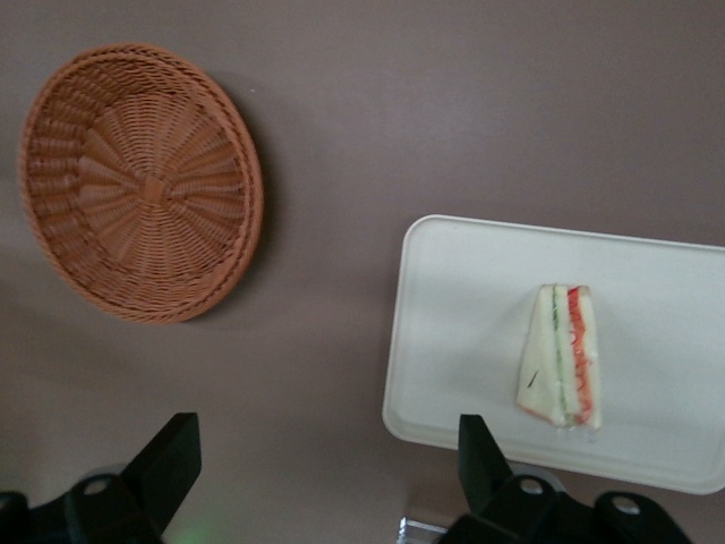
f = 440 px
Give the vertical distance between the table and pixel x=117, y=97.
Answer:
0.016 meters
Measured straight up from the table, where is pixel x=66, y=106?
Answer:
0.039 meters
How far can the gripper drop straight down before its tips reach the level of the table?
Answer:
0.337 meters
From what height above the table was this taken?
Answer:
0.482 meters
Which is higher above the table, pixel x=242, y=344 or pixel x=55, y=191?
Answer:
Pixel x=55, y=191
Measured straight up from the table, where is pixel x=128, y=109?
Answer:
0.016 meters
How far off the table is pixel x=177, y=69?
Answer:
0.057 meters
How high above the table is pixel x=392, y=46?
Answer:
0.000 meters
